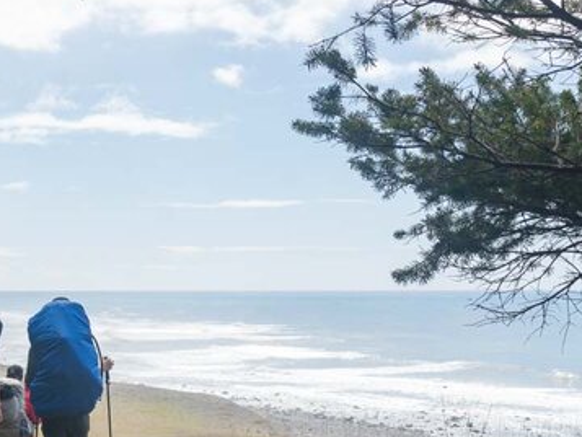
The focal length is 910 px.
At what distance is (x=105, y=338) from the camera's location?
57.7m

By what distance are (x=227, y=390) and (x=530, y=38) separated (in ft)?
86.6

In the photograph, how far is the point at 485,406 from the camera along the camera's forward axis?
26.0 metres

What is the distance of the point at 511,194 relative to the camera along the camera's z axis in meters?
5.41

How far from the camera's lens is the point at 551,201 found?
5354 millimetres

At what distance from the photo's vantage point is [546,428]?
22.1 meters

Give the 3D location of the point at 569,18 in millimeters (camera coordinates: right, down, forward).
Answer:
(1287, -924, 4274)

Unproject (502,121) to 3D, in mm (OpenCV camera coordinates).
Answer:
(1272, -584, 5545)

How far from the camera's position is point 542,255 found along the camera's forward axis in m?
5.65

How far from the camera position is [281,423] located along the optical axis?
73.9 ft

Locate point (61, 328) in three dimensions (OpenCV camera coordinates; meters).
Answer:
(-1.85, 0.88, 7.23)

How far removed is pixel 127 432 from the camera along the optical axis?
20.2 m

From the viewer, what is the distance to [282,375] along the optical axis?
3482cm

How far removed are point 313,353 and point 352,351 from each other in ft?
7.76

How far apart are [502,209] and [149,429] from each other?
1659 centimetres

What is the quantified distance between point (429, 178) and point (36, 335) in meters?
3.54
